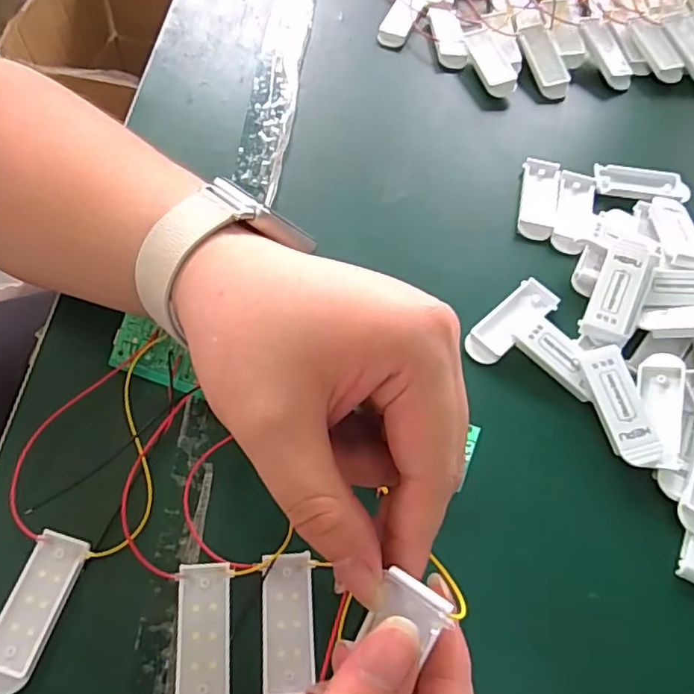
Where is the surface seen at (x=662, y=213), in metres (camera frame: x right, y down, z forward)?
(0.182, -0.077, 0.345)

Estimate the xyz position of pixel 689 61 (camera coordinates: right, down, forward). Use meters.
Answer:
(0.236, -0.197, 0.412)

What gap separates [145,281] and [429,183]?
21.1 cm

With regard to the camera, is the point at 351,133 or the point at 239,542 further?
the point at 351,133

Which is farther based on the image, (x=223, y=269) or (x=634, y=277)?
(x=634, y=277)

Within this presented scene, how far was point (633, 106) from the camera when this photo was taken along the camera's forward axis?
0.407 metres

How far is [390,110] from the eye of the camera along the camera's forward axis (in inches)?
15.31

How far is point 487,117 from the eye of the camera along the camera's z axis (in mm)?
392

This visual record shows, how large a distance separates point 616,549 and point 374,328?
17.1cm

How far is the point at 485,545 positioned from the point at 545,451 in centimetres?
5.5

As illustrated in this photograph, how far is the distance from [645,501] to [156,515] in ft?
0.717

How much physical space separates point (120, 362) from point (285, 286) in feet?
0.447

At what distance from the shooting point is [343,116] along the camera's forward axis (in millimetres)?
383

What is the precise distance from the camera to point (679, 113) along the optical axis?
40.6 centimetres

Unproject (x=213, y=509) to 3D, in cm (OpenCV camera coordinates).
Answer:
(-5.9, 7.1, 25.3)

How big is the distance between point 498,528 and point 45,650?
190mm

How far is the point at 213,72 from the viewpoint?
39.0 cm

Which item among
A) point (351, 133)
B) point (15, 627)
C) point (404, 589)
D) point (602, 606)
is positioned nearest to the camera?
point (404, 589)

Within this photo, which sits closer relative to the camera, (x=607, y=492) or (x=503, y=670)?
(x=503, y=670)

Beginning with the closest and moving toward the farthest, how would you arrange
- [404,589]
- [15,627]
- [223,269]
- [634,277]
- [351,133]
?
1. [404,589]
2. [223,269]
3. [15,627]
4. [634,277]
5. [351,133]

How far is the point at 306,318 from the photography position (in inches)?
6.75

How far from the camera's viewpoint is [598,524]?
0.264 metres

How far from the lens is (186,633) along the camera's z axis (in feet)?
0.738
